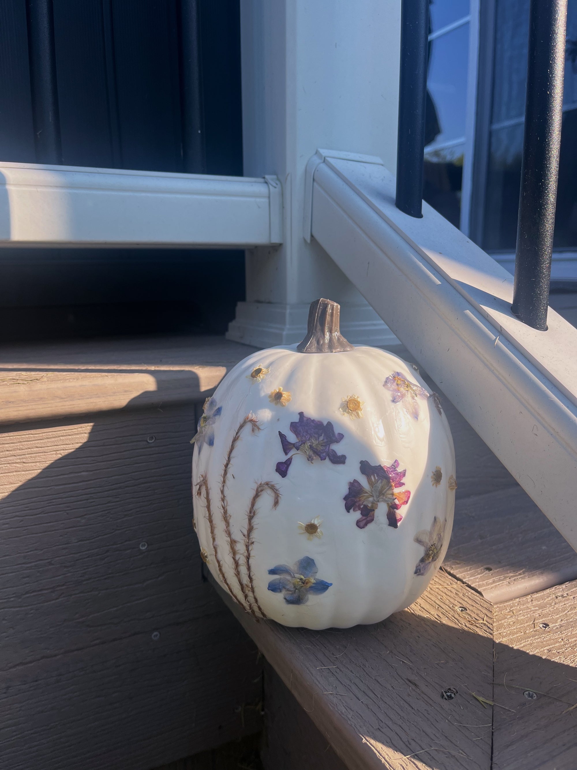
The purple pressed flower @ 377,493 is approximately 38 millimetres in width.
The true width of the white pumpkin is 151 millimetres.
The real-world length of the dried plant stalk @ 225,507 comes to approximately 114 millimetres.
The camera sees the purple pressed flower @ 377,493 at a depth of 426 millimetres.
